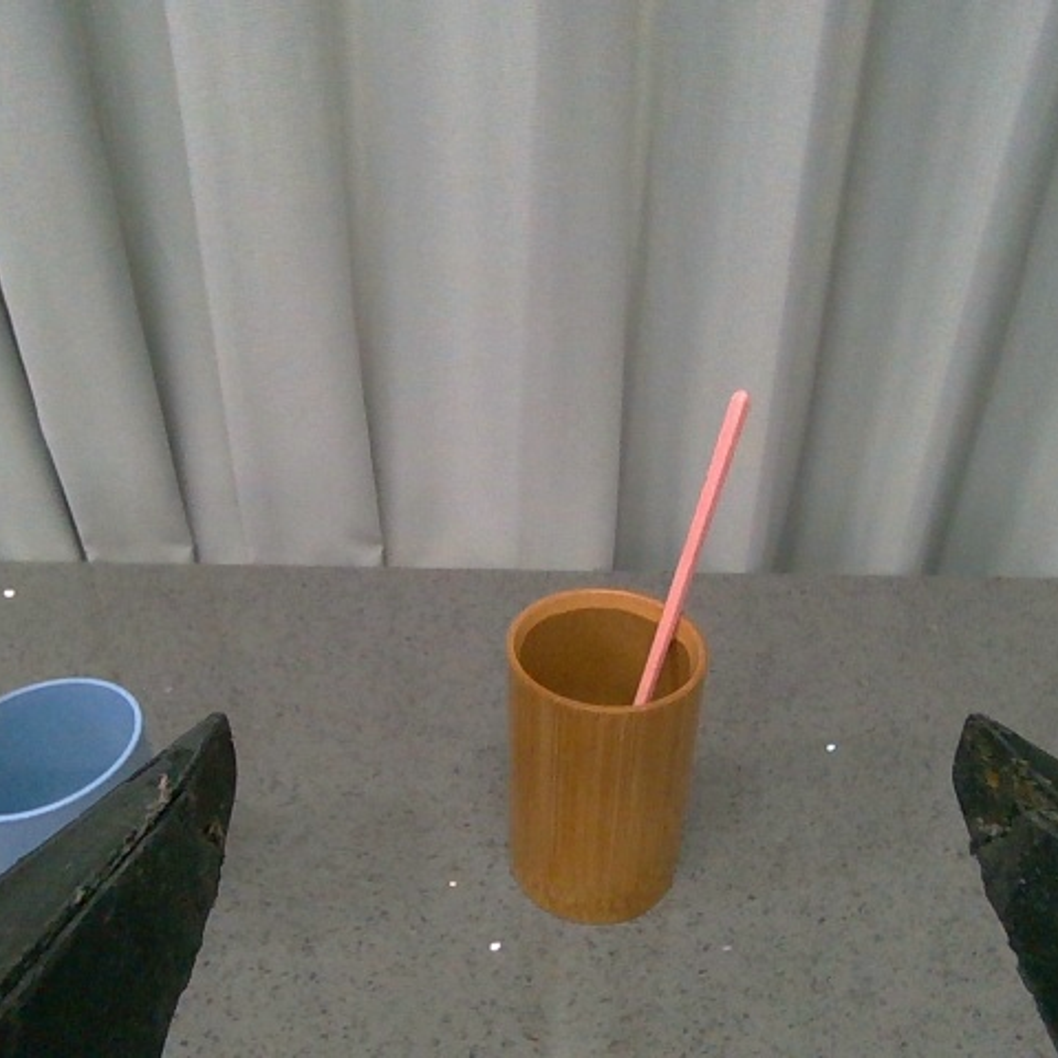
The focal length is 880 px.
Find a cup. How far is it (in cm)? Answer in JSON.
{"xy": [600, 765], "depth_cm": 34.4}
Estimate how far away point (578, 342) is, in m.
0.56
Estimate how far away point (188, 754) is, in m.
0.09
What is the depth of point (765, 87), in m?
0.50
